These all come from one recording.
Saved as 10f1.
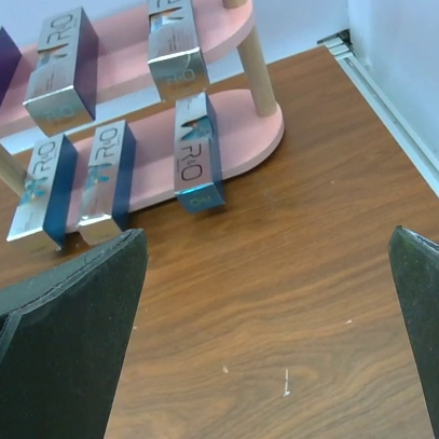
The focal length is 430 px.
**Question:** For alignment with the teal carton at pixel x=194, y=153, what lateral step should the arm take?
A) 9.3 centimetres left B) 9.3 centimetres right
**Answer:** A)

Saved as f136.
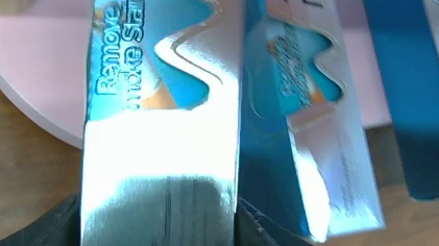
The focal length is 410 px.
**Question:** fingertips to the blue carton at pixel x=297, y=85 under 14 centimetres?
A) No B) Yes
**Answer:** B)

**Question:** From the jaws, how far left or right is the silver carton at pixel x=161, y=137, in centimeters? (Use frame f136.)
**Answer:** 0.2 centimetres right

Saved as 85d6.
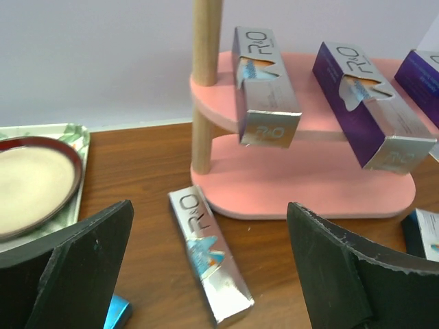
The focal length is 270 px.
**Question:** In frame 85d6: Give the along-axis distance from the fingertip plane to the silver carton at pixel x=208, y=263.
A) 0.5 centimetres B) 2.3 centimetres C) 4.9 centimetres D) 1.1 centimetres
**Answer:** C)

